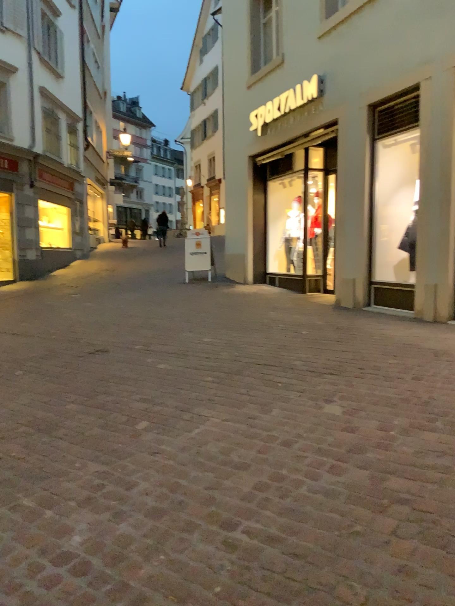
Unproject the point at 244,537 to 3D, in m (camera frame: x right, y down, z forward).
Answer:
(0.07, 0.97, 2.02)

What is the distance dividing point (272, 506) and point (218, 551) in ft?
1.18

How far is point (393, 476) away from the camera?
2.36 m

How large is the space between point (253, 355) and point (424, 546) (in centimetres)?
273

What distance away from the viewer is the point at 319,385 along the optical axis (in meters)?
3.62

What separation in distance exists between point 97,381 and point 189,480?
200cm

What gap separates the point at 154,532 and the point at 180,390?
1745mm

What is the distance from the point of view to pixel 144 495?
2412mm

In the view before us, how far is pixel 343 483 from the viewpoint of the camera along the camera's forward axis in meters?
2.34

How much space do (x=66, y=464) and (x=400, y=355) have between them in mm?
2720

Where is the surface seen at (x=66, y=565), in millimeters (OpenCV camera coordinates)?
(-625, 1053, 1955)

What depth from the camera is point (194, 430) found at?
3092mm

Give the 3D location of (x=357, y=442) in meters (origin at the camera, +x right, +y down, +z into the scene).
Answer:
(0.71, 0.79, 2.71)

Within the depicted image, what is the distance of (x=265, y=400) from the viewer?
3463mm

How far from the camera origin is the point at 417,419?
9.52 ft

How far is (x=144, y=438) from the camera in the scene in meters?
3.07

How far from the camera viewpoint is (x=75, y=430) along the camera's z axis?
328 centimetres
